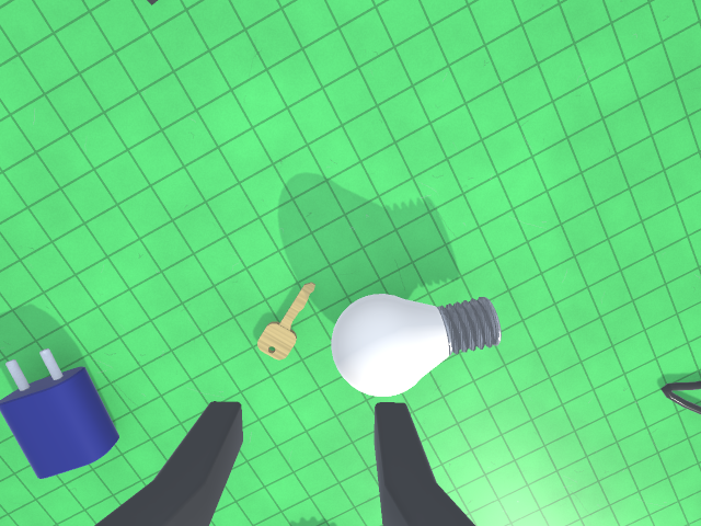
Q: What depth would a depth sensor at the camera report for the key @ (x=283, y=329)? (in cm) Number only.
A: 22
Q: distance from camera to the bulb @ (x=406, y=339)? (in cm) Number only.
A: 17
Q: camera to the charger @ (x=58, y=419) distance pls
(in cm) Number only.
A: 20
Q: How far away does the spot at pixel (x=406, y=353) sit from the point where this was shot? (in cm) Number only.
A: 17
